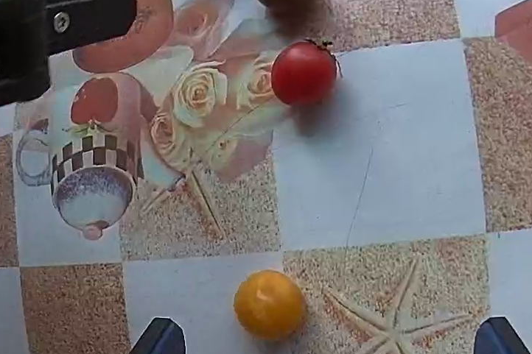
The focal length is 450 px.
Would a 0.37 inches slot accommodate the yellow tomato near (267, 303) widthwise? Answer yes or no. no
